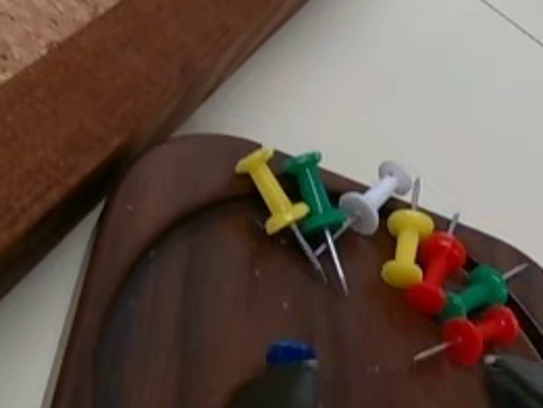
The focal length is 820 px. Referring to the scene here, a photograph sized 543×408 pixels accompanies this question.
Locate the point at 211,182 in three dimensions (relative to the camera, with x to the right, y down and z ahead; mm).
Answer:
(-10, -3, 136)

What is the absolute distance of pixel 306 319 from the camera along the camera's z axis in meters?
0.134

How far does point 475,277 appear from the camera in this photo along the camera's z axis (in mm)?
152

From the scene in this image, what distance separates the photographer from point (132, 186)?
0.415 ft

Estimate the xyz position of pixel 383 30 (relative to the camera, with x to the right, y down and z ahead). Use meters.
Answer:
(0.028, -0.042, 0.206)

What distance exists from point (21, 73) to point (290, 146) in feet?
0.189

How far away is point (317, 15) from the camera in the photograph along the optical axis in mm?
196

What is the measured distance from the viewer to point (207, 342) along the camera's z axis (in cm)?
12.1

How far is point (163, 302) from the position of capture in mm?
121

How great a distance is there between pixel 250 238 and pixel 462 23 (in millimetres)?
118

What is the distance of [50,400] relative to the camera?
105 millimetres

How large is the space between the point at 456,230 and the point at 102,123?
0.072 meters

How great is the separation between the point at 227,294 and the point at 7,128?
4.0cm

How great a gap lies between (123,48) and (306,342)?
5.6 cm

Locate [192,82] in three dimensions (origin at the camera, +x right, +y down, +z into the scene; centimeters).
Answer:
(-1.3, -2.0, 14.3)

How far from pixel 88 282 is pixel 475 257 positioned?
0.078 metres

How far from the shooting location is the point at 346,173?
17.0 centimetres

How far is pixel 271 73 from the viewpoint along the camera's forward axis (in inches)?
6.91
